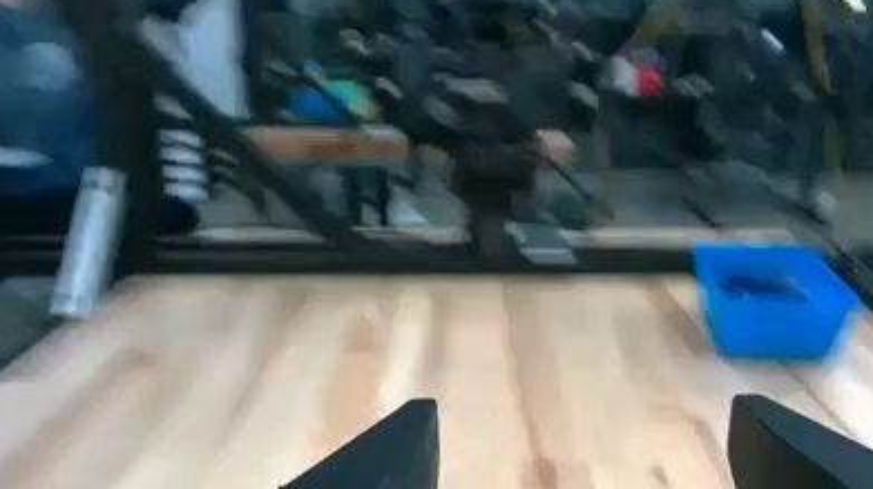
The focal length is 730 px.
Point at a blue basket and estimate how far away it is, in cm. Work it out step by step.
Location: (766, 327)
Edge pixels: (704, 302), (860, 302)
Span in the image = 860 - 704 = 156 px
Actual span: about 12.3 cm
Depth = focal length * actual span / span in the image = 730 * 12.3 / 156 = 57.6 cm
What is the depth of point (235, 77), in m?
2.050
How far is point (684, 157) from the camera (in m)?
4.465
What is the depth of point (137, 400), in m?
0.491
